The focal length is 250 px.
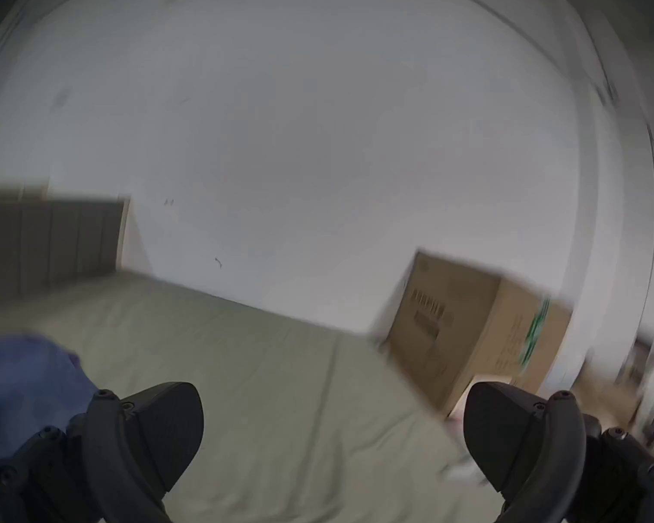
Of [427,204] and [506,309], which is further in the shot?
[427,204]

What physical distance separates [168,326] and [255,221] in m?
0.584

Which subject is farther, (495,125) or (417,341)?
(495,125)

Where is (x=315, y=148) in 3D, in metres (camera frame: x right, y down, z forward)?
(-0.051, -0.514, 1.047)

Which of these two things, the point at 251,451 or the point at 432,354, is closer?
the point at 251,451

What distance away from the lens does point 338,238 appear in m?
1.114

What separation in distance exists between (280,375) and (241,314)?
42.1cm

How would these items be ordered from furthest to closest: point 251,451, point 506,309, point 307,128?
point 307,128 → point 506,309 → point 251,451

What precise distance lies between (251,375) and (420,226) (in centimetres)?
97.4

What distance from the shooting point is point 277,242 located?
1.087 metres

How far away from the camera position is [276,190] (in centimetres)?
105.7

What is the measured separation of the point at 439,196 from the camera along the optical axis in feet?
3.648

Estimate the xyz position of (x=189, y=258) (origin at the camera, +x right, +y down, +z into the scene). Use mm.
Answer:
(-651, -18, 1052)

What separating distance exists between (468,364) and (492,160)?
3.664ft

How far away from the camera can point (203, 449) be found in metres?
0.319

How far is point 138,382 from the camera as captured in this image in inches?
15.54

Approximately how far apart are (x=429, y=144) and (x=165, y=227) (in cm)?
136.1

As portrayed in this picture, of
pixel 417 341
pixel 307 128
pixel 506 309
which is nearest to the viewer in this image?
pixel 506 309

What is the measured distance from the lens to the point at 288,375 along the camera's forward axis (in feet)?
2.180

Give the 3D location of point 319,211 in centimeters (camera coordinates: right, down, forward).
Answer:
(-3.2, -22.3, 108.9)

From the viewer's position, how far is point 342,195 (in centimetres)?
108.9

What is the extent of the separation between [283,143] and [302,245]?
484 millimetres

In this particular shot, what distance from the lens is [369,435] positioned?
50.0 centimetres
